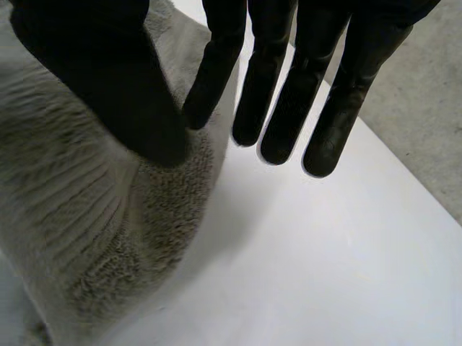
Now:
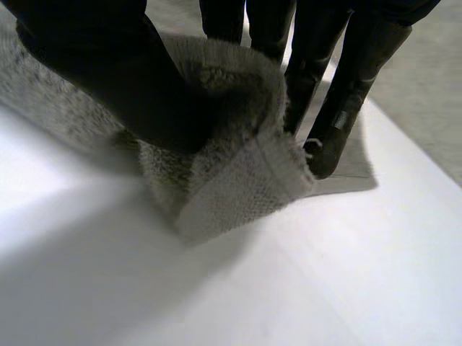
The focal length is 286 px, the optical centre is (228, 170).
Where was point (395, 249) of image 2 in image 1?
[350, 290]
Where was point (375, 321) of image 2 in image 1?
out of view
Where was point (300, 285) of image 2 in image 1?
out of view
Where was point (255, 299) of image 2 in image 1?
out of view
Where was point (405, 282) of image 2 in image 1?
[357, 334]
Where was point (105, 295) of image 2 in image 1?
out of view
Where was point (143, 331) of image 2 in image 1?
out of view
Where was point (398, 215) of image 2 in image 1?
[361, 243]
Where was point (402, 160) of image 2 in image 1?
[376, 172]
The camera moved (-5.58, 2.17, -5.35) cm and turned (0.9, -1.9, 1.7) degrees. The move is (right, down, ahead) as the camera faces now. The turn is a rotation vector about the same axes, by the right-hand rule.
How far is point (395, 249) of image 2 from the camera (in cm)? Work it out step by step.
Match in image 1: (350, 290)
Lens distortion: small
With the camera's turn undone = (350, 290) rotated by (-0.9, 1.9, -1.7) degrees = (366, 293)
Parallax in y = 293 - 249 = 44 px
Pixels from centre = 293 - 170 = 123 px
Depth = (focal length · move down - pixels from centre · move ahead) / parallax = (286 · 2.17 - 123 · (-5.35)) / 44 = (620.62 - (-658.05)) / 44 = 1278.67 / 44 = 29.1 cm
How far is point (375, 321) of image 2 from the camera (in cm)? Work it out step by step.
Match in image 1: out of view, so can't triangulate
Depth by eye ≈ 21.4 cm
